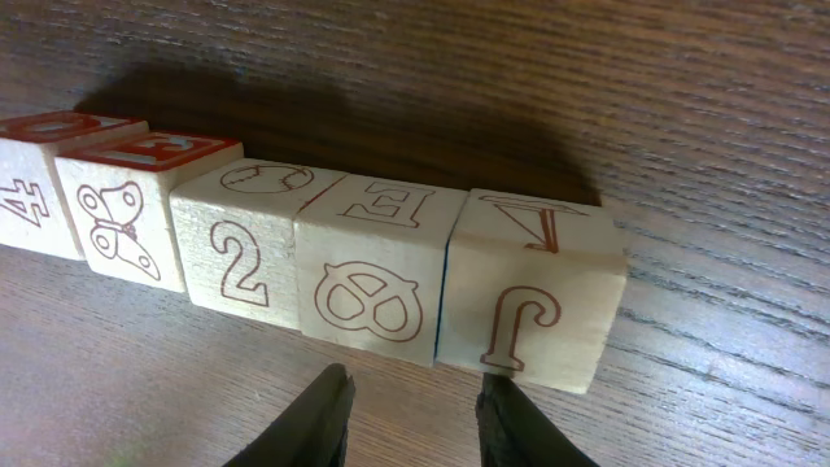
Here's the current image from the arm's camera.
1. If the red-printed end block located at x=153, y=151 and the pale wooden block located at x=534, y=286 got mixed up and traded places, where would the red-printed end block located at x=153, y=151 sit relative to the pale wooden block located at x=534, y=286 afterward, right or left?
Right.
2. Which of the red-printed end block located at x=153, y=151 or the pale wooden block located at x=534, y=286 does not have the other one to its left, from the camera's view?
The red-printed end block.
